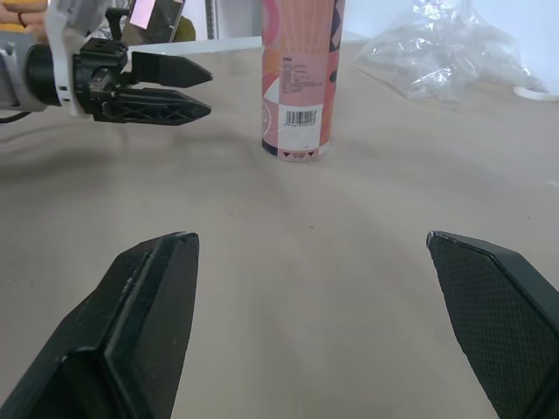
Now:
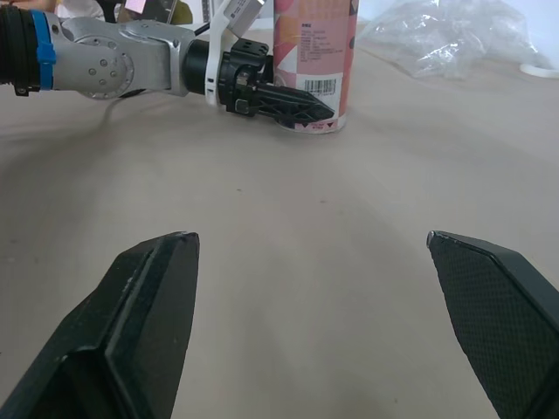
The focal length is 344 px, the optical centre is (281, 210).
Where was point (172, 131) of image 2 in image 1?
[162, 157]
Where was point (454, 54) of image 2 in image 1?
[448, 78]
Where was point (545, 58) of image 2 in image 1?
[538, 80]
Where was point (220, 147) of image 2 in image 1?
[206, 174]
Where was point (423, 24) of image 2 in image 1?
[418, 47]
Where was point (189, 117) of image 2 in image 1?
[180, 142]
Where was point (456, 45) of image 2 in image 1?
[449, 70]
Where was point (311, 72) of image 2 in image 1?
[292, 104]
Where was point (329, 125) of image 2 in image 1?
[310, 154]
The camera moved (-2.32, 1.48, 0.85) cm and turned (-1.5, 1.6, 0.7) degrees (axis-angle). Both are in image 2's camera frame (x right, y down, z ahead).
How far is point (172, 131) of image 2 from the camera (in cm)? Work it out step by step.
Same point in image 1: (162, 157)
Lens distortion: small
With the camera's turn undone = (162, 157) rotated by (1.5, -1.6, -0.7) degrees = (150, 149)
Shift in x = 150 − 172 = -22 px
Pixels from centre = 150 − 281 = -131 px
Depth = (focal length × move right − pixels from centre × move ahead) / shift = (344 × (-2.32) − (-131) × 0.85) / (-22) = (-798.08 − (-111.35)) / (-22) = -686.73 / (-22) = 31.2 cm
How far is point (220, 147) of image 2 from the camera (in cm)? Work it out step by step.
Same point in image 1: (206, 174)
Lens distortion: small
With the camera's turn undone = (206, 174) rotated by (1.5, -1.6, -0.7) degrees = (195, 166)
Shift in x = 195 − 220 = -25 px
Pixels from centre = 195 − 281 = -86 px
Depth = (focal length × move right − pixels from centre × move ahead) / shift = (344 × (-2.32) − (-86) × 0.85) / (-25) = (-798.08 − (-73.1)) / (-25) = -724.98 / (-25) = 29.0 cm
